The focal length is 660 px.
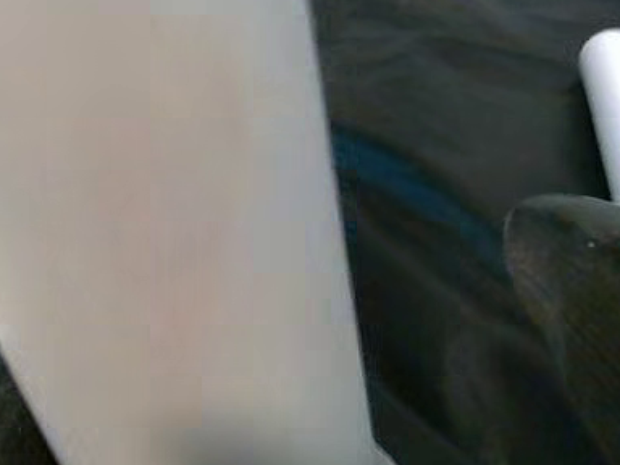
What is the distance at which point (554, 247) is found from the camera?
0.283 feet

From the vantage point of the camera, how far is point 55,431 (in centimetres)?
6.4

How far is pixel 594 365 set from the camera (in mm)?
79

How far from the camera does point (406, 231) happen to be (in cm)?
28.0

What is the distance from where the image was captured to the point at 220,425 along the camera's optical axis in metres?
0.066

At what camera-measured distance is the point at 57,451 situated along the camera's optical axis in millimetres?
64

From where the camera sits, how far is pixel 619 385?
0.077m

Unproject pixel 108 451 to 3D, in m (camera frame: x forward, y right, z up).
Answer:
(0.065, -0.020, -0.022)

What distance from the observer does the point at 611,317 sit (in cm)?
7.8

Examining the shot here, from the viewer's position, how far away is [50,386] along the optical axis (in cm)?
6.5

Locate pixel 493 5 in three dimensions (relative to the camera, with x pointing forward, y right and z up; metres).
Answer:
(0.406, 0.113, 0.140)

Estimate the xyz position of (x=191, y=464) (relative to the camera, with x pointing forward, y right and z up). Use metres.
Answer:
(0.066, -0.012, -0.023)
